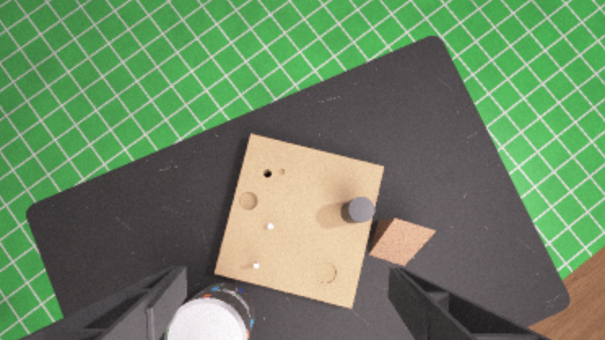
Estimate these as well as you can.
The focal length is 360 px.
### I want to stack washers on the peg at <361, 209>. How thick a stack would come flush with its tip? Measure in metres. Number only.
0.049

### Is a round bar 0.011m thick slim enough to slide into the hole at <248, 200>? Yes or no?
Yes

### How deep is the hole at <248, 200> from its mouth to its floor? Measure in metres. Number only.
0.008

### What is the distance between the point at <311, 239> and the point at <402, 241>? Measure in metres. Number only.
0.101

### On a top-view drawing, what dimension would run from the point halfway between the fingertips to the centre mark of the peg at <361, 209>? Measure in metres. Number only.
0.093

